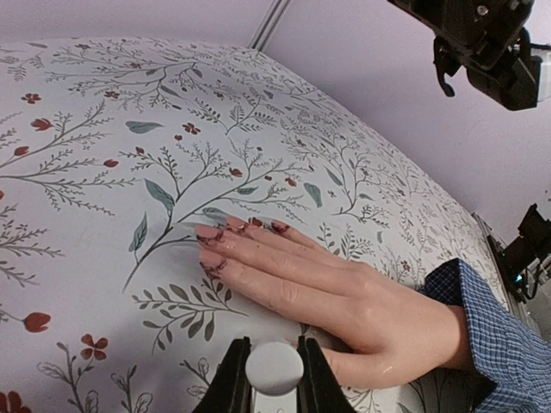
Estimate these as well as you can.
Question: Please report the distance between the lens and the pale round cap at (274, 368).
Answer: I'd estimate 0.071 metres.

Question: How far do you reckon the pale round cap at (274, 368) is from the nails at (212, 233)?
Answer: Straight line: 0.082 metres.

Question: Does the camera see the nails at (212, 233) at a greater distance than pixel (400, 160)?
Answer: no

